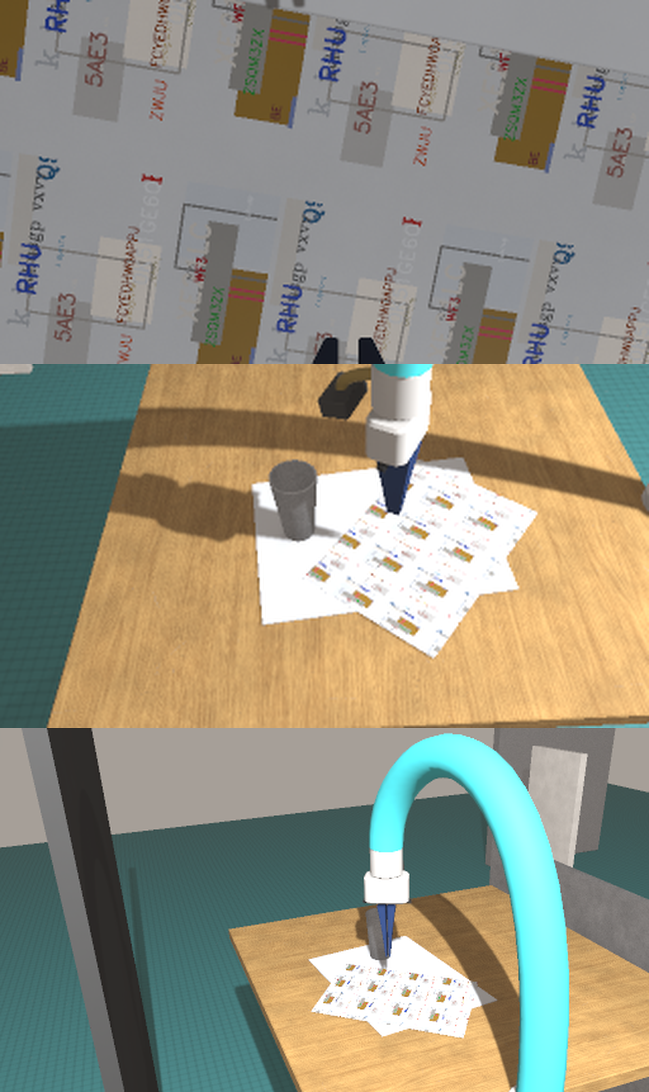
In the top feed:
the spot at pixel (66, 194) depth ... 23.1 cm
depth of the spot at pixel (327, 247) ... 23.3 cm
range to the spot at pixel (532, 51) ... 22.3 cm
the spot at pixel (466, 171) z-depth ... 22.9 cm
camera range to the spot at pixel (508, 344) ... 23.7 cm
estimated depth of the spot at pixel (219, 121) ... 22.7 cm
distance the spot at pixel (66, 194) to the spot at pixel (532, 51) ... 13.2 cm
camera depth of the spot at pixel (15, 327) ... 23.7 cm
